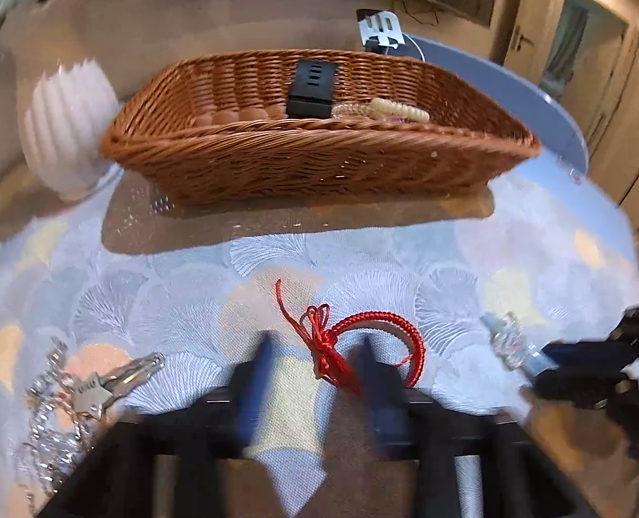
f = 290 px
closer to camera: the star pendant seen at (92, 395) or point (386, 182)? The star pendant seen at (92, 395)
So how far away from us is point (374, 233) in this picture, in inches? 6.8 in
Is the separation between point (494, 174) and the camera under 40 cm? Yes
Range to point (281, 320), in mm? 135 mm
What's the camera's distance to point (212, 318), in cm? 13.3 cm
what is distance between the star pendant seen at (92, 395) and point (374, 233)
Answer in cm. 18.2 cm
